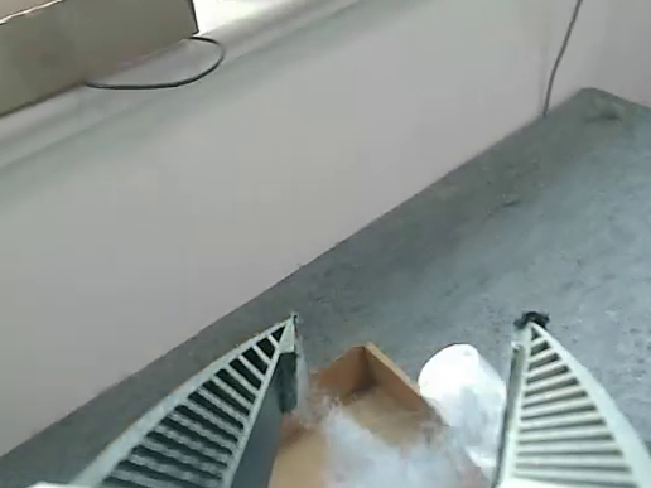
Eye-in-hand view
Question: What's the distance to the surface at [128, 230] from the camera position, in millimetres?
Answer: about 477 mm

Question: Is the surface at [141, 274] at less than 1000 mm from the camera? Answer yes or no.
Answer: yes

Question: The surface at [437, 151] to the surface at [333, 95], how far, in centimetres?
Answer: about 16.8 cm

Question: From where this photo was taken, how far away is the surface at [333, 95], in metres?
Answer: about 0.535 m

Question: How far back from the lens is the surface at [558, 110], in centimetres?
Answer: about 72.3 cm

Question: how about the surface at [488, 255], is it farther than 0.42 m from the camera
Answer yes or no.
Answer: yes

